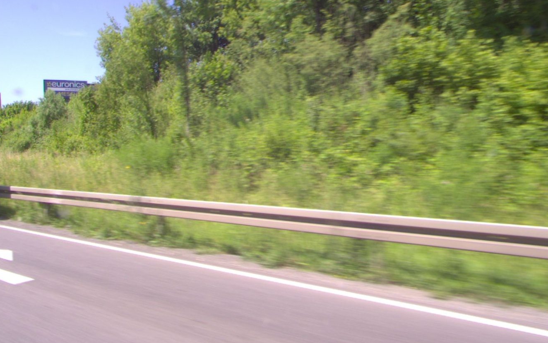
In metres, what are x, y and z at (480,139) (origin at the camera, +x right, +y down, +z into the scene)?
(5.11, -0.76, 10.11)

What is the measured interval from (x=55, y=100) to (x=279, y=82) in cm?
3176

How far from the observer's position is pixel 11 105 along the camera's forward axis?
55.9 m

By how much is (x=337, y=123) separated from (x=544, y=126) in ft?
17.7

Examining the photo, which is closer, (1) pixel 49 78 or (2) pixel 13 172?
(2) pixel 13 172

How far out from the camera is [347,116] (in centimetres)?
1267

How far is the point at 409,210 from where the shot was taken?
7881mm

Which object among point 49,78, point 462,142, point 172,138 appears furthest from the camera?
point 49,78

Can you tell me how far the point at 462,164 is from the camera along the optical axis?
33.6 ft

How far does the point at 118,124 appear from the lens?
96.4ft

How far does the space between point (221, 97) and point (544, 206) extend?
15.6 metres

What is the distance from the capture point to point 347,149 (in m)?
11.1

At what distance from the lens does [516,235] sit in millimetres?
6940

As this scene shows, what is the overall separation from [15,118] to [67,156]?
25100mm

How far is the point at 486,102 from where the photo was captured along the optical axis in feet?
35.5

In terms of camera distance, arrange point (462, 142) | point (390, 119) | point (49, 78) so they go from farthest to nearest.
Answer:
point (49, 78)
point (390, 119)
point (462, 142)

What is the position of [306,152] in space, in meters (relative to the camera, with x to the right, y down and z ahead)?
(0.90, -0.51, 11.23)

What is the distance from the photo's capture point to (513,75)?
10149mm

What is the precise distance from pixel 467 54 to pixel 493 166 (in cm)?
491

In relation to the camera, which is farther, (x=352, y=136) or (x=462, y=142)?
(x=352, y=136)

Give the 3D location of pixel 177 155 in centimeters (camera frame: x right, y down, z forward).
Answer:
(-341, -54, 1431)

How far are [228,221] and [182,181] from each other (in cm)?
629

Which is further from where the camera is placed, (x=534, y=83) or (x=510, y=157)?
(x=534, y=83)
